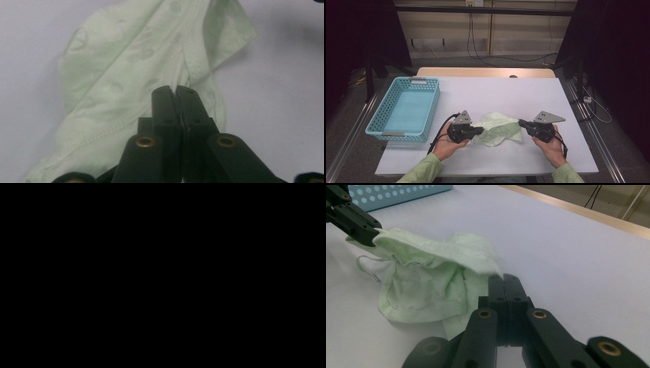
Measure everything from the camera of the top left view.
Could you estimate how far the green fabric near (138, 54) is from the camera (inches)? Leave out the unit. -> 5.5
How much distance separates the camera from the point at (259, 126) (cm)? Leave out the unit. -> 18.9
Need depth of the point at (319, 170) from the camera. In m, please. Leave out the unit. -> 0.173
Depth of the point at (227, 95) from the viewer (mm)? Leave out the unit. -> 203
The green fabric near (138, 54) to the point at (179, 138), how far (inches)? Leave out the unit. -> 3.0
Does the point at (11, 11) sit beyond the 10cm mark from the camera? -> yes
